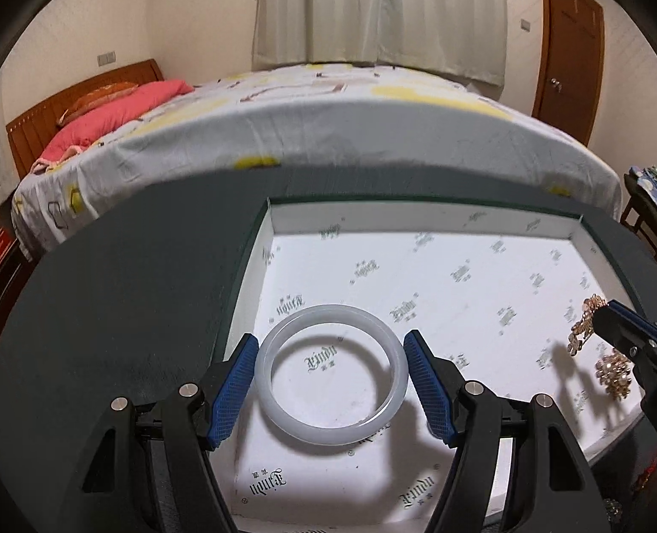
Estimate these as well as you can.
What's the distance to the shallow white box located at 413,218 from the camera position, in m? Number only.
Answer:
0.199
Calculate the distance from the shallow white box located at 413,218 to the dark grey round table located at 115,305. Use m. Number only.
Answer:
0.269
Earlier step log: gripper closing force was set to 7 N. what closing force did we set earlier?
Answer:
7 N
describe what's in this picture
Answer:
A gripper with blue pads is over a translucent white ring in a shallow box lined with printed white material, with gold-coloured jewellery at the right and a bed behind.
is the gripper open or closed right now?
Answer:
The gripper is open, with a clear gap between its two blue pads.
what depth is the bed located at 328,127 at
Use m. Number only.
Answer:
0.348
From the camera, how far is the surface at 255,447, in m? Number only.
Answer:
0.102
